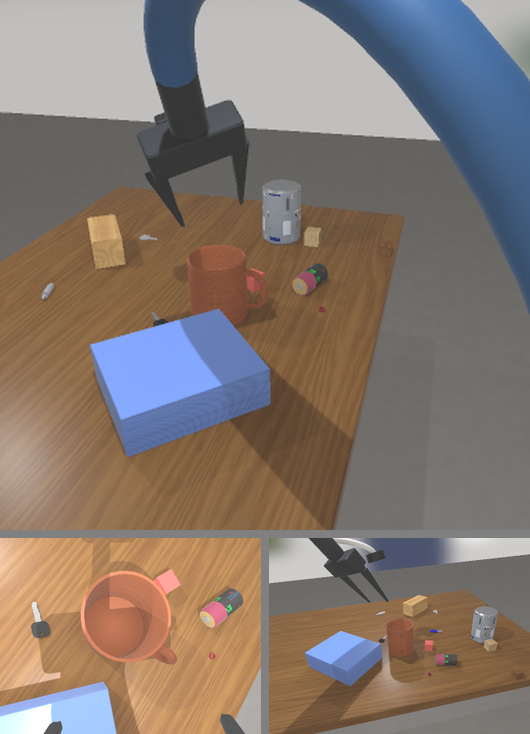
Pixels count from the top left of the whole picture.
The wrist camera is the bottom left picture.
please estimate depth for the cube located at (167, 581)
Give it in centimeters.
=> approx. 29.1 centimeters
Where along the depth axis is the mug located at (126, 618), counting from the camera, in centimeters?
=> approx. 29.8 centimeters
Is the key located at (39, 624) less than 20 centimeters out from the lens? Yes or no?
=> no
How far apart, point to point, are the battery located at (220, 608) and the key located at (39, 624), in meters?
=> approx. 0.246 meters
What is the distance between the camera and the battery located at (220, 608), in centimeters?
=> approx. 29.9 centimeters
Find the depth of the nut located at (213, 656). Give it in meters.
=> approx. 0.327 meters
